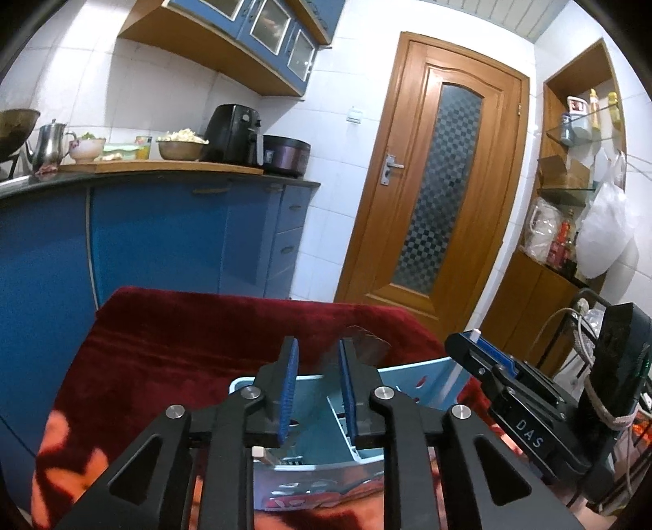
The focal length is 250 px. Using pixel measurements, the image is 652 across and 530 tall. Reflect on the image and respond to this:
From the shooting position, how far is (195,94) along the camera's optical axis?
849 millimetres

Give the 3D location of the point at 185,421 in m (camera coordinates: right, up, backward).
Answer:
(-0.042, -0.044, -0.060)

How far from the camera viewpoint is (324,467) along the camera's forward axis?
97 mm

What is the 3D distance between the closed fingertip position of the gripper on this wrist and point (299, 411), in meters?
0.07

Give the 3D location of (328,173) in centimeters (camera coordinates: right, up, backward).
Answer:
(4.7, 60.8, -136.7)

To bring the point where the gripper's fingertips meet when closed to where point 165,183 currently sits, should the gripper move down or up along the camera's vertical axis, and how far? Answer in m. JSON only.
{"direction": "up", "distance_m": 0.255}

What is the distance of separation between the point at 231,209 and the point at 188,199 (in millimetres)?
214

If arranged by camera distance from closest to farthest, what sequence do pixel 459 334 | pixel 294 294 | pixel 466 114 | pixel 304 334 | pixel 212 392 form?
pixel 459 334 < pixel 212 392 < pixel 304 334 < pixel 466 114 < pixel 294 294

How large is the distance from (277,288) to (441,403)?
4.195 feet

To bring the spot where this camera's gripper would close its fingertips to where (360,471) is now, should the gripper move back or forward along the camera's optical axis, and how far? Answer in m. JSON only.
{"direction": "back", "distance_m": 0.022}

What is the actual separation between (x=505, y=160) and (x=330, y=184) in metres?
1.06

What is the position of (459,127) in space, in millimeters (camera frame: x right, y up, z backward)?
(776, 846, -1062)

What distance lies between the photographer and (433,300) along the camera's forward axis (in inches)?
55.51

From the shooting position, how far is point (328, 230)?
1478 millimetres

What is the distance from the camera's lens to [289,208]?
1208mm

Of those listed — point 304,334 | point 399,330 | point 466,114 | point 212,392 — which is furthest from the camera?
point 466,114

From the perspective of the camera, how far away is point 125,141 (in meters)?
0.64

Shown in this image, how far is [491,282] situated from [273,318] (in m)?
1.38

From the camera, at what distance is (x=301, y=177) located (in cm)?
137.0

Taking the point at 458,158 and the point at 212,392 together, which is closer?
the point at 212,392

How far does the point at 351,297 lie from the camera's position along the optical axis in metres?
1.56

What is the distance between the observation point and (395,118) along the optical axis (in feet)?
3.77

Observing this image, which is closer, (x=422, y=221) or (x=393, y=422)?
(x=393, y=422)

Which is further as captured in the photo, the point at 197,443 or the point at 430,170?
the point at 430,170

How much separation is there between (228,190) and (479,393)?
805mm

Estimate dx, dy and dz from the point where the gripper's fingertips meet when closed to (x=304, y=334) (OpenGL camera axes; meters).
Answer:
(-0.024, -0.048, -0.240)

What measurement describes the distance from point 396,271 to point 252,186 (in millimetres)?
960
